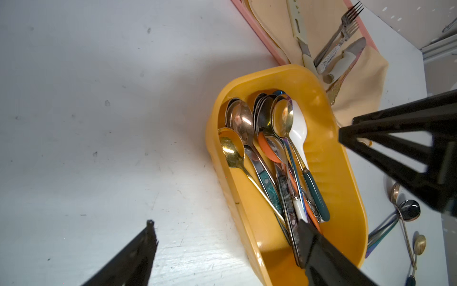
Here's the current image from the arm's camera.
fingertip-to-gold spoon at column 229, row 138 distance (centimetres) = 9.8
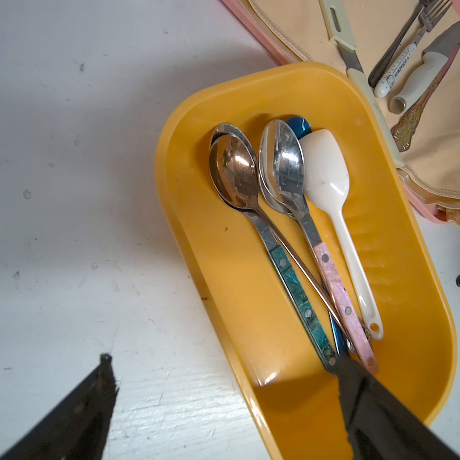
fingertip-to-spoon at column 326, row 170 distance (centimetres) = 16.9
